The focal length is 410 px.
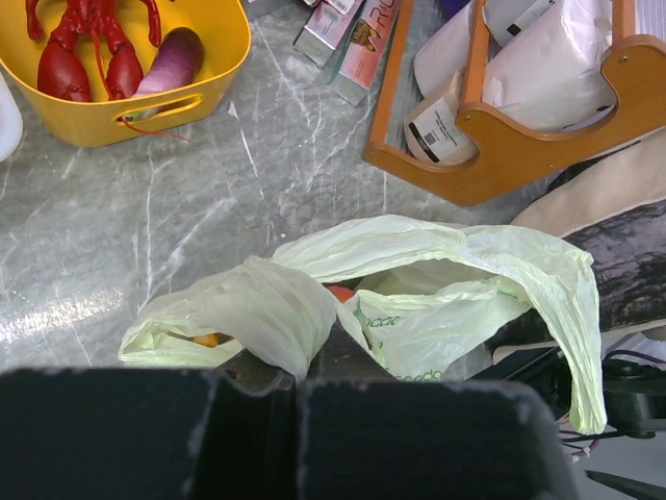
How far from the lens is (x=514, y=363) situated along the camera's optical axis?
595 mm

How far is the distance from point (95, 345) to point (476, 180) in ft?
1.566

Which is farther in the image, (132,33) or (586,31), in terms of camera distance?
(132,33)

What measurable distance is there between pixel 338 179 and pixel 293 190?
6.6 centimetres

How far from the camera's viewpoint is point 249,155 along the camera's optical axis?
0.485m

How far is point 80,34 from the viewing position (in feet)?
1.313

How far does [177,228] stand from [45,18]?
0.243 m

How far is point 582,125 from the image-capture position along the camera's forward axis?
0.414 meters

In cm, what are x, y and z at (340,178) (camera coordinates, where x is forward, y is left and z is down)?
(53.2, -1.2, -9.6)

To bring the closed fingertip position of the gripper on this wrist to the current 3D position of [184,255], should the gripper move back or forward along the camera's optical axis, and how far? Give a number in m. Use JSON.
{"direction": "forward", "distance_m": 0.282}

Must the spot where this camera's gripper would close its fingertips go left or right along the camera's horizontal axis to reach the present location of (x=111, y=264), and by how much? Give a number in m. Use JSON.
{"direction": "left", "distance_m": 0.211}

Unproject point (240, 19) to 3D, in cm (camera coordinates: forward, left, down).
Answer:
(38.6, 8.7, -22.3)

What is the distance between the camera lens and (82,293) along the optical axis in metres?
0.385

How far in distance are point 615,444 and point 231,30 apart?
2.638 ft

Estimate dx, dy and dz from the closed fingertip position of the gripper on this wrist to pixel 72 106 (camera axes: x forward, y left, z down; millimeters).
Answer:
(163, 195, -131)

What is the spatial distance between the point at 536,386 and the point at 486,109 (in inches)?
16.24

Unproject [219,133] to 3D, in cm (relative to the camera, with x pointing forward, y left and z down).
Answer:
(47.5, 13.1, -13.9)

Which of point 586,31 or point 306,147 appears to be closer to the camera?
point 586,31

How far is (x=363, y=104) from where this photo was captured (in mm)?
572

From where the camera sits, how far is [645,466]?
666 millimetres

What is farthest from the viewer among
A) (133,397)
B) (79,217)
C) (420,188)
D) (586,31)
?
(420,188)

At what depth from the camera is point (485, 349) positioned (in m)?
0.574

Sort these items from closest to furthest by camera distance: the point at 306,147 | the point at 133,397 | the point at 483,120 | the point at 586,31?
the point at 133,397
the point at 586,31
the point at 483,120
the point at 306,147

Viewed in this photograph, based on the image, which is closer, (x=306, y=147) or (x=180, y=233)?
(x=180, y=233)

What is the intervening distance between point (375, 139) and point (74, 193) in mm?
352

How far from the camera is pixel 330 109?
54.8 centimetres

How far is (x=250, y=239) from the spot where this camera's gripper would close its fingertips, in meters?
0.329
